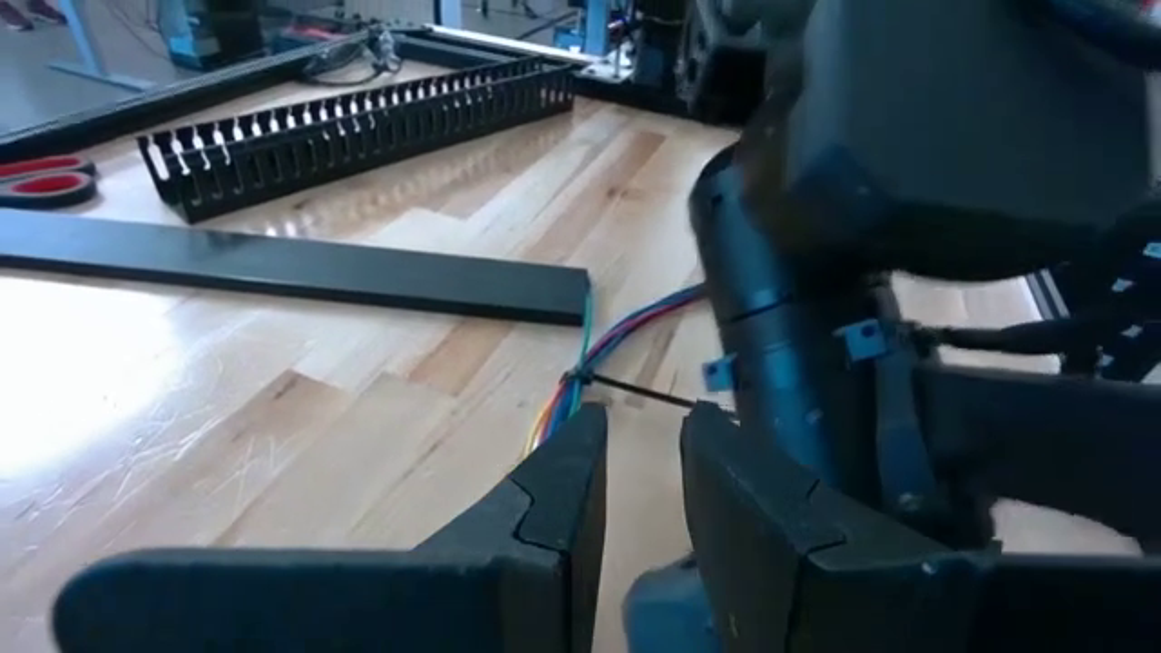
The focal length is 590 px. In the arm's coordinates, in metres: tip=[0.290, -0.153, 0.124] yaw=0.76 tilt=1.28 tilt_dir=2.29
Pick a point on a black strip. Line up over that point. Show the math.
Black strip: pixel (49, 243)
Spot straight below the gripper: below the image
Error right in the image ~ -0.318 m
Error up in the image ~ 0.235 m
Image right, in the arm's axes = (cos(yaw), sin(yaw)) = (cos(0.76), sin(0.76)) = (0.725, 0.689)
Image up, in the arm's axes = (-sin(yaw), cos(yaw)) = (-0.689, 0.725)
Move = error right * image right + error up * image up = -0.318 * (0.725, 0.689) + 0.235 * (-0.689, 0.725) = (-0.392, -0.049) m
Goal = tip + move = (0.290, -0.153) + (-0.392, -0.049) = (-0.102, -0.202) m
Distance to move = sqrt((-0.392)**2 + (-0.049)**2) = 0.395 m
Already lined up (within 0.02 m)? 0.395 >= 0.02, so no
